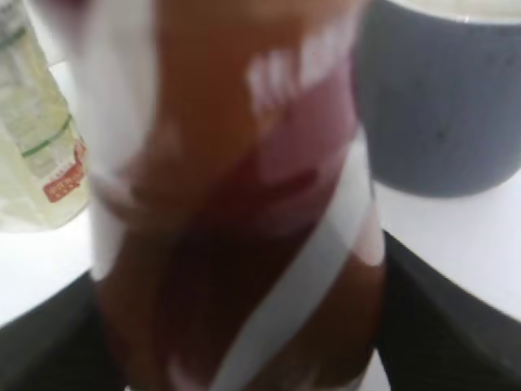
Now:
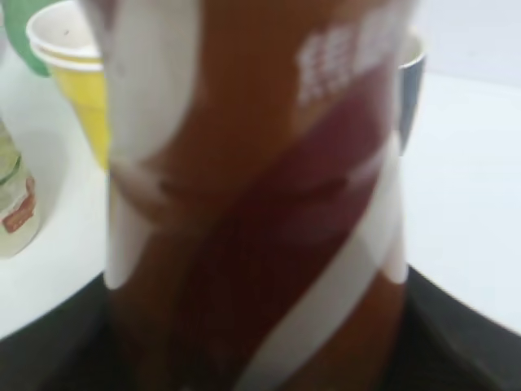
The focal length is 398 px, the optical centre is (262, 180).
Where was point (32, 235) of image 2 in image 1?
[79, 207]
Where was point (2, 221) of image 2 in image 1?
[43, 188]
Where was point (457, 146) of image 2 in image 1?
out of view
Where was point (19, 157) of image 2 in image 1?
[67, 120]
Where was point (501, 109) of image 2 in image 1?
out of view
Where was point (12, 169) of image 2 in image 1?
[57, 131]
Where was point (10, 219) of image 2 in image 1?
[53, 187]
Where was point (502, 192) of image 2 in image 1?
out of view
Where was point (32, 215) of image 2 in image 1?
[78, 186]
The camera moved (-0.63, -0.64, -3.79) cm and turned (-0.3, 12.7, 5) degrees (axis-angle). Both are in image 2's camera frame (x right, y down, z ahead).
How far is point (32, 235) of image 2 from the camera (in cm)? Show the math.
In image 1: (79, 207)
Lens distortion: small
Corrected for the turn = (79, 207) rotated by (0.3, -12.7, -5) degrees = (-38, 231)
Disparity in x = -38 - 32 = -70 px
Pixels from centre = -38 - 262 = -300 px
Depth = (focal length * move right - pixels from centre * move ahead) / disparity = (398 * (-0.63) - (-300) * (-3.79)) / (-70) = (-250.74 - 1137) / (-70) = -1387.74 / (-70) = 19.8 cm
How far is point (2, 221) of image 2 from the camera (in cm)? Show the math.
In image 1: (43, 188)
Lens distortion: small
Corrected for the turn = (43, 188) rotated by (0.3, -12.7, -5) degrees = (-88, 214)
Disparity in x = -88 - 2 = -90 px
Pixels from centre = -88 - 262 = -350 px
Depth = (focal length * move right - pixels from centre * move ahead) / disparity = (398 * (-0.63) - (-350) * (-3.79)) / (-90) = (-250.74 - 1326.5) / (-90) = -1577.24 / (-90) = 17.5 cm
